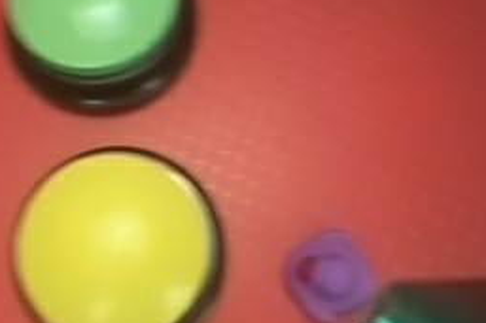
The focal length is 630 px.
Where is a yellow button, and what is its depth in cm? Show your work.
Pixel: (118, 240)
Edge pixels: (16, 251), (218, 251)
Size in the image = 218 - 16 = 202 px
Real size ≈ 7.7 cm
Distance = focal length × real size / size in the image = 630 × 7.7 / 202 = 24.0 cm
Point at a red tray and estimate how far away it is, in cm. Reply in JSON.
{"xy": [396, 84], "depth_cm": 28.1}
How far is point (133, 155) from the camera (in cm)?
24.3
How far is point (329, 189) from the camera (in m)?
0.271
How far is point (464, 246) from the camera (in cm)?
26.4
